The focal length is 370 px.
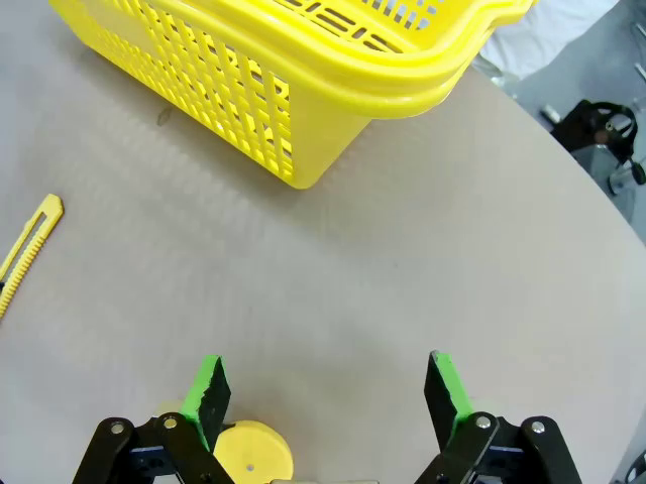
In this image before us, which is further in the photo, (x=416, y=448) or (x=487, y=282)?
(x=487, y=282)

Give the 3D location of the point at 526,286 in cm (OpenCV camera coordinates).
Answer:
(17.3, 3.1, 27.9)

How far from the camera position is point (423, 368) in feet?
0.835

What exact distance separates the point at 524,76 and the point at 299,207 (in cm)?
40.6

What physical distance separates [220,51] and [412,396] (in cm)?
24.7

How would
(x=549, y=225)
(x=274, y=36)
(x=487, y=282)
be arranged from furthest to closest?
(x=549, y=225) > (x=487, y=282) > (x=274, y=36)

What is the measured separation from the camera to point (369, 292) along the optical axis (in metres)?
0.259

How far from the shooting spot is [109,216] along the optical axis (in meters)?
0.242

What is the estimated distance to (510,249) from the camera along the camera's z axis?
0.283m

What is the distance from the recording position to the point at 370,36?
296mm

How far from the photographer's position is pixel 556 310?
28.1cm

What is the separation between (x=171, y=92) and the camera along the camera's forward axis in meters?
0.225

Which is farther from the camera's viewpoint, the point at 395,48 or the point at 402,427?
the point at 395,48

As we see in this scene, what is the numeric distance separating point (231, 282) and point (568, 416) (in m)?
0.324

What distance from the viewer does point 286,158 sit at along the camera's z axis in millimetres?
202

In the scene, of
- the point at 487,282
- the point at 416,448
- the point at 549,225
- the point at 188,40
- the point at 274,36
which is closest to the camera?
the point at 274,36

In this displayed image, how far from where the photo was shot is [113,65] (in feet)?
0.868

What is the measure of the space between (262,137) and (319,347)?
0.143 metres

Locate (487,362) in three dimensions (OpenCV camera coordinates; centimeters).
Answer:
(13.0, 8.9, 26.2)

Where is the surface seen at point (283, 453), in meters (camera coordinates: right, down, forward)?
(-0.026, 0.131, 0.211)

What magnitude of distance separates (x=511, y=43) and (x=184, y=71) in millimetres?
434

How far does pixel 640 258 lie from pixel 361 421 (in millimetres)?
368

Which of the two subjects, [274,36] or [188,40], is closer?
[274,36]
